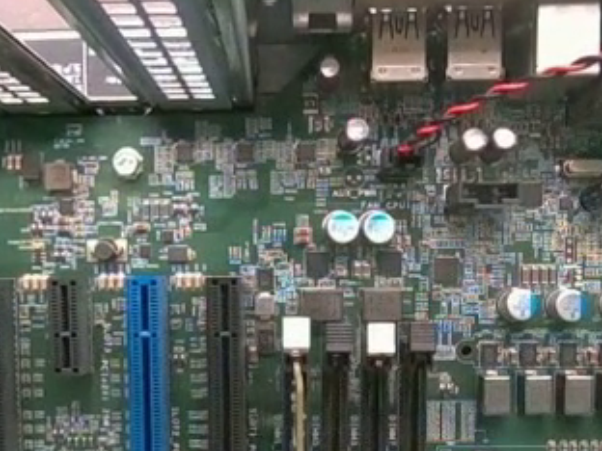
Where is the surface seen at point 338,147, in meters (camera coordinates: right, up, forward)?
(0.010, 0.020, 0.204)

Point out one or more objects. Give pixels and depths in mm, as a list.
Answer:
- motherboard [224, 239]: 202 mm

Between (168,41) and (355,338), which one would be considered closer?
(168,41)

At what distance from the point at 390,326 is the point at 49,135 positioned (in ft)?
0.337

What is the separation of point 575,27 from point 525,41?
0.013 metres

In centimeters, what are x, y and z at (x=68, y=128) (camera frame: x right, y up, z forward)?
(-6.2, 2.6, 20.3)

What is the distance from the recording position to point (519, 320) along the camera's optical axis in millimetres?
202

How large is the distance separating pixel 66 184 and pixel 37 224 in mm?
14

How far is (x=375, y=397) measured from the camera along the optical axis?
19.8 centimetres

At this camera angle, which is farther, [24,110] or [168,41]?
[24,110]

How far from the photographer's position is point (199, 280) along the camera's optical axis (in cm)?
20.1

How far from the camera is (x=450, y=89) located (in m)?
0.198

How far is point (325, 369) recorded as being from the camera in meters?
0.197

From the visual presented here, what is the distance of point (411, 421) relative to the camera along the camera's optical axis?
0.653 feet

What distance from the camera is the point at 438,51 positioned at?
20.0cm

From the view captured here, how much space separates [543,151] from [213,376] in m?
0.104

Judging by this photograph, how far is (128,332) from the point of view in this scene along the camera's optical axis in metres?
0.194
